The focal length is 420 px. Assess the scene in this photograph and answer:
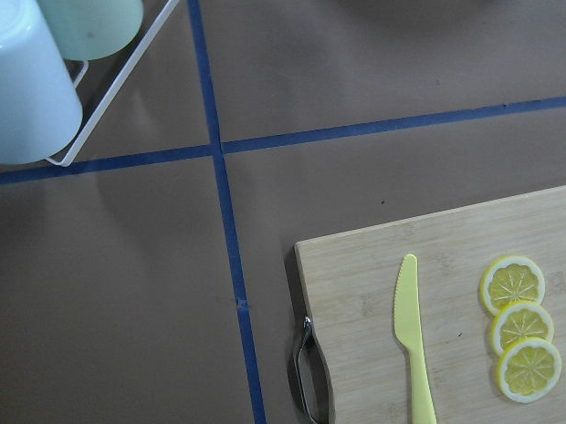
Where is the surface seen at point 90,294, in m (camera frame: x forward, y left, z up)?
(0.347, 0.158, -0.067)

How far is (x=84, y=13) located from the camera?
0.240 meters

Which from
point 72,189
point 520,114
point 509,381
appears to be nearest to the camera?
point 72,189

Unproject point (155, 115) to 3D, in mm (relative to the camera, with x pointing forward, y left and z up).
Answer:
(359, 108, 82)

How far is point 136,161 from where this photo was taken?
35.5 cm

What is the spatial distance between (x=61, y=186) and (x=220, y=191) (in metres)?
0.129

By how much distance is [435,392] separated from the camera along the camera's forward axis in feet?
1.202

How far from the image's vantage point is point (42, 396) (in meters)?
0.339

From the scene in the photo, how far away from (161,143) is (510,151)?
0.315 meters

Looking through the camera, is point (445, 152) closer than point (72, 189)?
No

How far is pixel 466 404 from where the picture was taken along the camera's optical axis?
36.9 cm

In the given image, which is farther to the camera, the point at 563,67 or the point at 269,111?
the point at 563,67

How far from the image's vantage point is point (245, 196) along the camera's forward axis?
0.365m

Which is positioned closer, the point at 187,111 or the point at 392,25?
the point at 187,111

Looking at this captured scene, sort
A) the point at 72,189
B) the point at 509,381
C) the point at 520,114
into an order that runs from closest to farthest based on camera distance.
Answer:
1. the point at 72,189
2. the point at 509,381
3. the point at 520,114

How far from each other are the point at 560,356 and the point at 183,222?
1.160ft

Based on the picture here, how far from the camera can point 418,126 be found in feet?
1.263

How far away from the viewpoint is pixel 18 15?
0.200 meters

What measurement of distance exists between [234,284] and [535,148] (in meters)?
0.304

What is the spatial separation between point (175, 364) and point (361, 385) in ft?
0.515

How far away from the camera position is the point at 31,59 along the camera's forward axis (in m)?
0.208

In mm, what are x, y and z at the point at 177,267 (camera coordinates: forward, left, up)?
(356, 89, -47)

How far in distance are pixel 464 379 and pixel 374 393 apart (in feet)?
0.265
